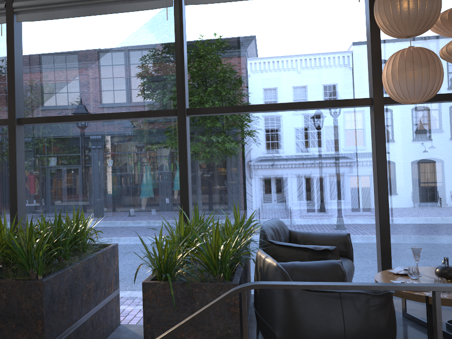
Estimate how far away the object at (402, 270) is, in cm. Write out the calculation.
Edges: (388, 271), (419, 271)
Physical span ≈ 25.7 cm
Span in the image = 419 − 388 = 31 px
Focal length ≈ 480 px
Depth = focal length × physical span ÷ span in the image = 480 × 25.7 ÷ 31 = 397.9 cm
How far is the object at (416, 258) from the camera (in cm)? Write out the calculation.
Edges: (411, 247), (417, 266)
Physical span ≈ 16.8 cm
Span in the image = √((417 − 411)² + (266 − 247)²) = 20 px
Depth = focal length × physical span ÷ span in the image = 480 × 16.8 ÷ 20 = 403.2 cm
